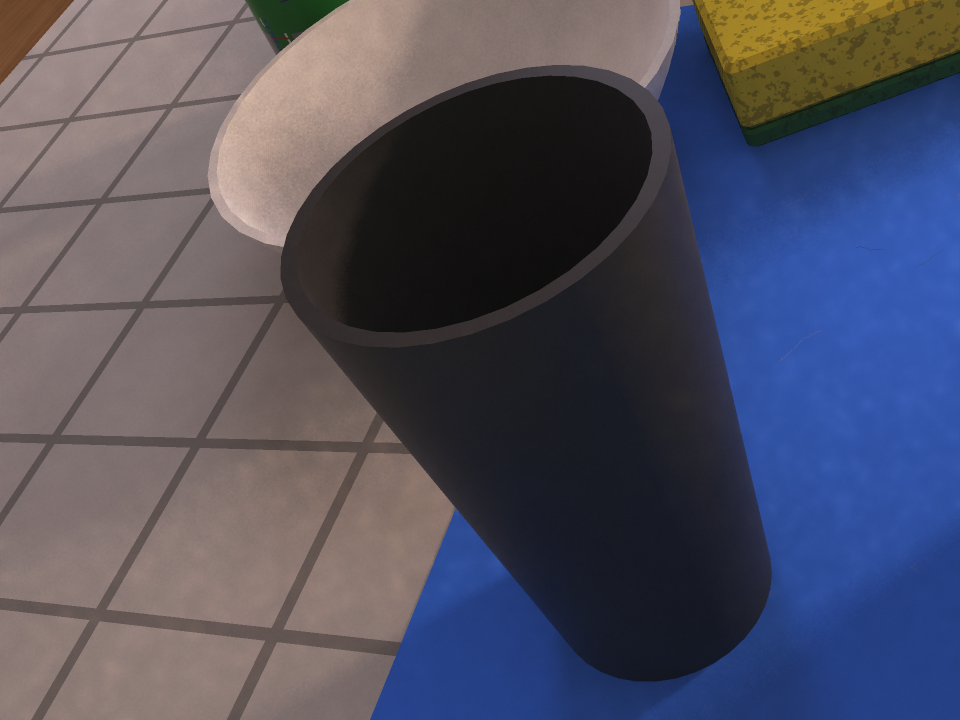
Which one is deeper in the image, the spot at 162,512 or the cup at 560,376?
spot at 162,512
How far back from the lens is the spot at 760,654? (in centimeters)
26.3
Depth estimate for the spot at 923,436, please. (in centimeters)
28.4
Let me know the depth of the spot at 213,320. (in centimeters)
41.8
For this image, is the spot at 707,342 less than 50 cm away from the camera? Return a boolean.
True
